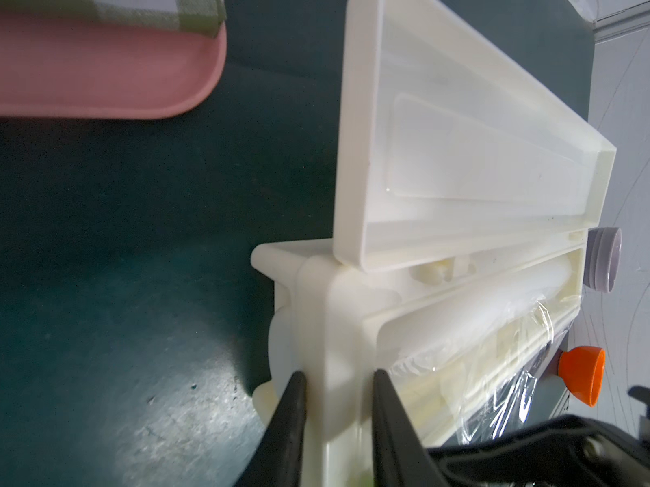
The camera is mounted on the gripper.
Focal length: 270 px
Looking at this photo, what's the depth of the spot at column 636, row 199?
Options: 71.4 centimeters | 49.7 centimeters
49.7 centimeters
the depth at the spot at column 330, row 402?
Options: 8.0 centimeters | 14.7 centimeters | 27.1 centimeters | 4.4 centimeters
8.0 centimeters
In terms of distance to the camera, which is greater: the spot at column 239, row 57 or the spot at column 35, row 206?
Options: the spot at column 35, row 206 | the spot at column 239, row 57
the spot at column 239, row 57
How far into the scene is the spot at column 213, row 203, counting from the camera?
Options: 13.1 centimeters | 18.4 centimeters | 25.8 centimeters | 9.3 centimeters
13.1 centimeters
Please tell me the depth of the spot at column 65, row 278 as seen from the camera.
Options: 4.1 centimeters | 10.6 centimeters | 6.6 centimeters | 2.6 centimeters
10.6 centimeters
